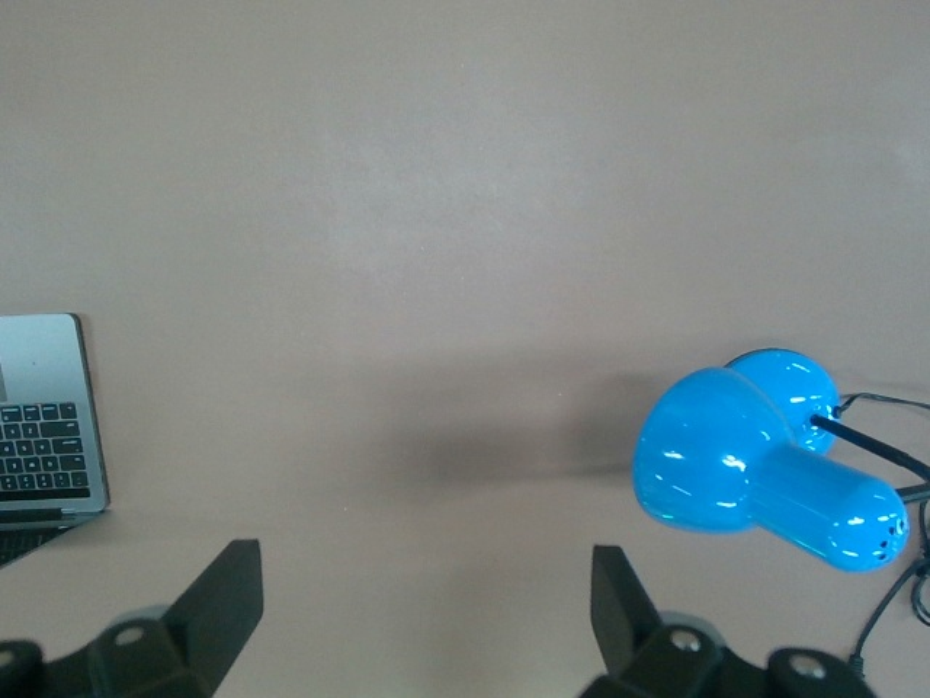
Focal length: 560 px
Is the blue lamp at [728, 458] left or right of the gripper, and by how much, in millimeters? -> Right by 167 millimeters.
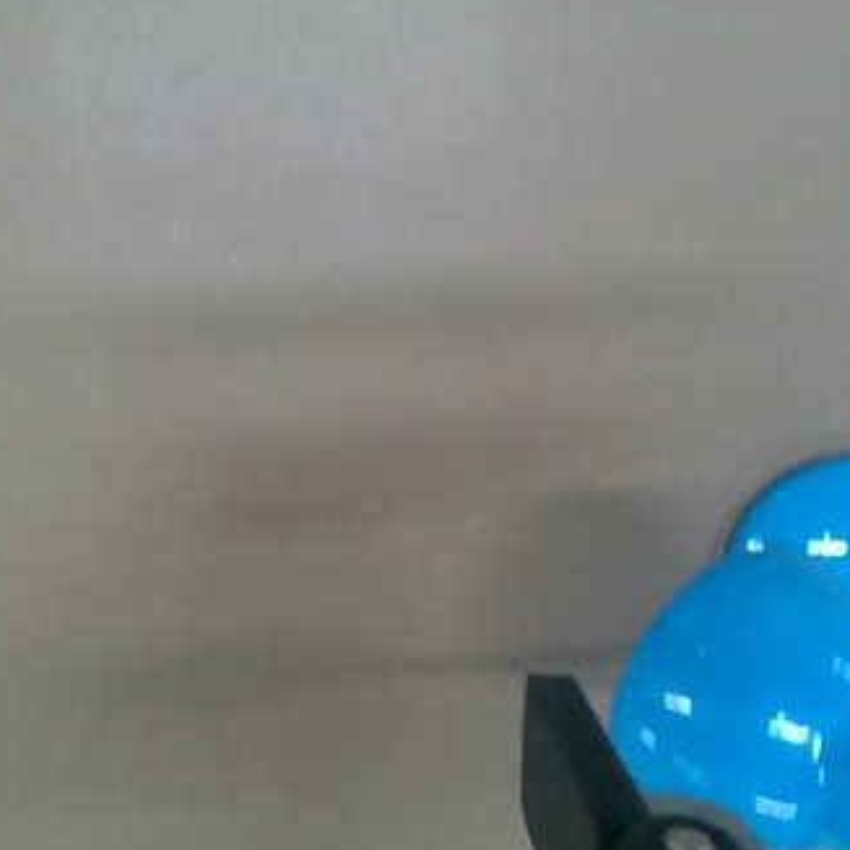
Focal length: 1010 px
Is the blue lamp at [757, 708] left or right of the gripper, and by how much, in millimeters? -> Right by 164 millimeters.
